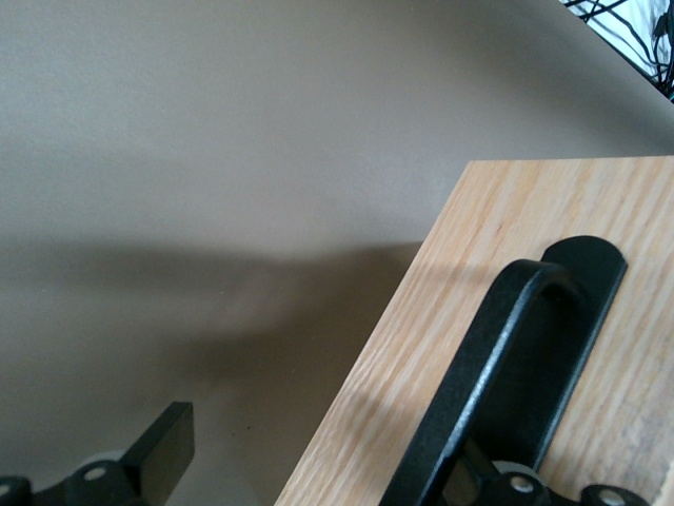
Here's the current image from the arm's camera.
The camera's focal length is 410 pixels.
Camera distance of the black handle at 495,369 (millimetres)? approx. 123 mm
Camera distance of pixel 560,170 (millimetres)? approx. 190 mm
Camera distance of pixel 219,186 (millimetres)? approx. 314 mm
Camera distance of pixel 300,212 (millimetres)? approx. 354 mm
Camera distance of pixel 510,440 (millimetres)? approx. 137 mm
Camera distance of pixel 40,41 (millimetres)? approx. 244 mm
